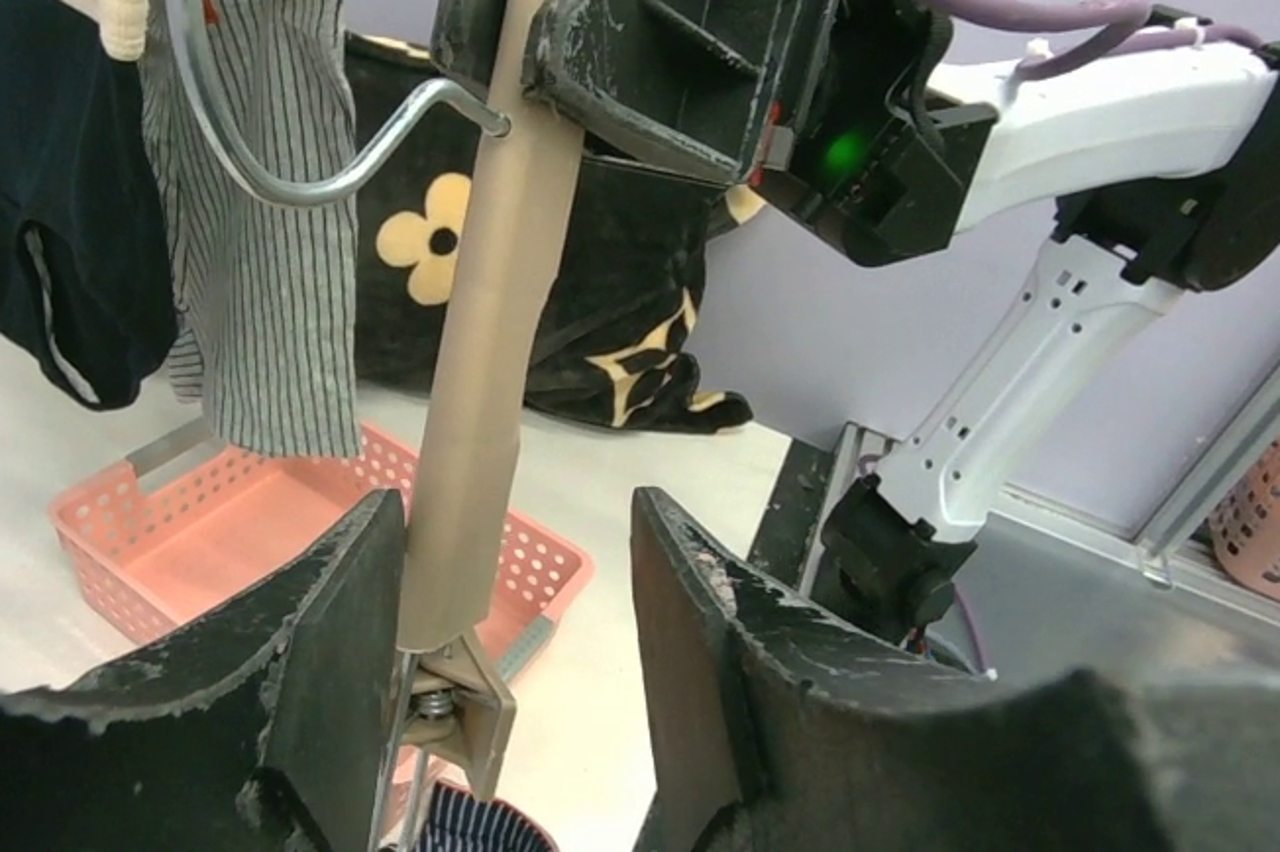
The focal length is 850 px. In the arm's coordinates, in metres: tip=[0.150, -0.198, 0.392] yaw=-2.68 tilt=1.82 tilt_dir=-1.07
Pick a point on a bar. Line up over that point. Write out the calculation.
Bar: pixel (487, 315)
Where the gripper would land: (506, 554)
Offset right in the picture ≈ -0.009 m
Offset up in the picture ≈ 0.017 m
Picture right, in the arm's axes = (cos(yaw), sin(yaw)) = (cos(-2.68), sin(-2.68)) = (-0.895, -0.445)
Picture up, in the arm's axes = (-sin(yaw), cos(yaw)) = (0.445, -0.895)
Move = offset right × picture right + offset up × picture up = -0.009 × (-0.895, -0.445) + 0.017 × (0.445, -0.895) = (0.016, -0.011) m
Target = tip + move = (0.150, -0.198) + (0.016, -0.011) = (0.166, -0.209) m
Length of the move = √(0.016² + (-0.011)²) = 0.019 m
Lined up to begin with (within 0.02 m)? 0.019 < 0.02, so yes
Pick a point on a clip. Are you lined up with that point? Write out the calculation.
Clip: pixel (462, 707)
Where the gripper would land: (506, 554)
Offset right in the picture ≈ -0.005 m
Offset up in the picture ≈ -0.010 m
Picture right, in the arm's axes = (cos(yaw), sin(yaw)) = (cos(-2.68), sin(-2.68)) = (-0.895, -0.445)
Picture up, in the arm's axes = (-sin(yaw), cos(yaw)) = (0.445, -0.895)
Move = offset right × picture right + offset up × picture up = -0.005 × (-0.895, -0.445) + (-0.010) × (0.445, -0.895) = (0.000, 0.011) m
Target = tip + move = (0.150, -0.198) + (0.000, 0.011) = (0.150, -0.187) m
Length of the move = √(0.000² + 0.011²) = 0.011 m
Lined up (within 0.02 m)? 0.011 < 0.02, so yes
